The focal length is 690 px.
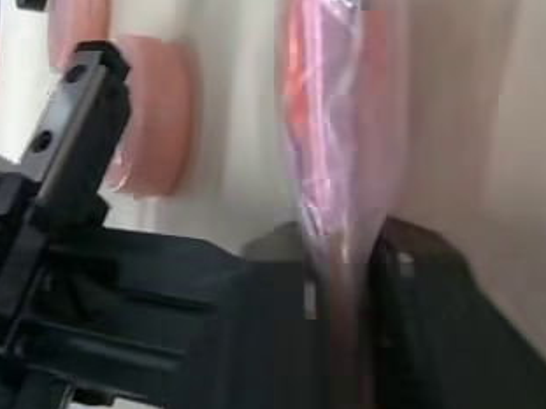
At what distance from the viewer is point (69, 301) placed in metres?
0.14

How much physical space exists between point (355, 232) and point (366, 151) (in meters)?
0.01

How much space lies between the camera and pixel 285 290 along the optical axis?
0.07 meters

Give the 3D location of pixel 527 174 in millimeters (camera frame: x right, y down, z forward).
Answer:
(34, -4, 91)

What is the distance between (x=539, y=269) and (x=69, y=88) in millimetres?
110

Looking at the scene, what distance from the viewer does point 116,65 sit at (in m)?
0.16

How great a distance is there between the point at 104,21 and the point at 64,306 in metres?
0.20

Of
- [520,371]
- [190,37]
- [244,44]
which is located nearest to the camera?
[520,371]

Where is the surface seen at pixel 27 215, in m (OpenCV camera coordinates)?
(-0.050, 0.002, 0.141)

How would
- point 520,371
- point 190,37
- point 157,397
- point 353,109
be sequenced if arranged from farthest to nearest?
point 190,37
point 157,397
point 353,109
point 520,371

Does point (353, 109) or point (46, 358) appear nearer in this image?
point (353, 109)

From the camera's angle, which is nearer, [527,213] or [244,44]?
[527,213]

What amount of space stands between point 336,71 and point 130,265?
0.07m

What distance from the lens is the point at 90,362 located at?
5.24 inches

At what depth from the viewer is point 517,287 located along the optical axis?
9.2 cm

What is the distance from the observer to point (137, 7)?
267 mm

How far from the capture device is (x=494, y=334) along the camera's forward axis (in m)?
0.07

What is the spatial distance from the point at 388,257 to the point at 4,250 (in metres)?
0.09

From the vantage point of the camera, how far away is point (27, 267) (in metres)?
0.14

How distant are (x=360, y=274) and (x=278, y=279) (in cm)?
1.5

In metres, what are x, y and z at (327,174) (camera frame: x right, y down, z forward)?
(0.007, -0.004, 0.088)

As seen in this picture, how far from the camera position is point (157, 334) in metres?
0.13

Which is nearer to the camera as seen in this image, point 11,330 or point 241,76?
point 11,330
